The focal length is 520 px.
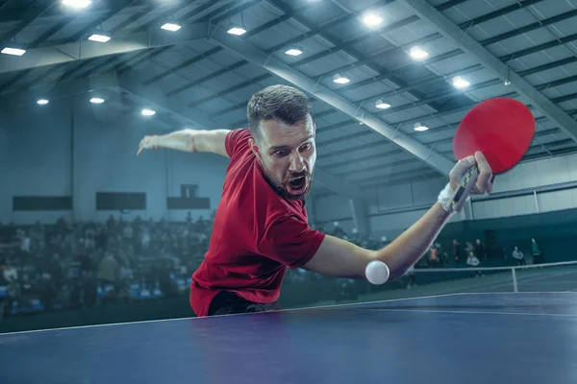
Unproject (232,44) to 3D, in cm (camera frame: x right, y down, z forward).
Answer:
(-120, -316, 1112)

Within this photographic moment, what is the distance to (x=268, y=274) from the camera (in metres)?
2.09

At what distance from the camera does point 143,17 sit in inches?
389

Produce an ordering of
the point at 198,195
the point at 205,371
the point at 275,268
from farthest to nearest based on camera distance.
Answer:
the point at 198,195
the point at 275,268
the point at 205,371

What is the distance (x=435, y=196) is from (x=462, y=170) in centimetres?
1691

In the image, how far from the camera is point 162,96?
14.3 metres

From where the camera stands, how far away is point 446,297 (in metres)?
3.08

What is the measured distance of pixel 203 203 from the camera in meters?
15.3

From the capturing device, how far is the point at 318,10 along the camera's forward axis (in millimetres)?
9938

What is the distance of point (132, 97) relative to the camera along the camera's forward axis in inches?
557

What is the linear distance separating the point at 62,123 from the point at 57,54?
14.7 ft

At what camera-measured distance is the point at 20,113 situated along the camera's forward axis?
12.8m

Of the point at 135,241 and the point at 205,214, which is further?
the point at 205,214

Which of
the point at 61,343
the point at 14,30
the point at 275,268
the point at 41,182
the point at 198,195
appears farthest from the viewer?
the point at 198,195

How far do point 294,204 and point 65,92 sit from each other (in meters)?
11.7

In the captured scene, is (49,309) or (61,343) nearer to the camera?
(61,343)

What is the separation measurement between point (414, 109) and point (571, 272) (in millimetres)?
6194

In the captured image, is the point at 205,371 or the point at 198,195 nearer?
the point at 205,371

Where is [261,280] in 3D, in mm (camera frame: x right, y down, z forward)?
(-112, 362, 2115)

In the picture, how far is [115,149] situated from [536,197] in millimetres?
12535

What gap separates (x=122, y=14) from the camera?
30.6 ft

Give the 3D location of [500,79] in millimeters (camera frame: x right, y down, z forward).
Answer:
(4639, -2472, 11367)

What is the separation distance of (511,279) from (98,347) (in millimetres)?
10630
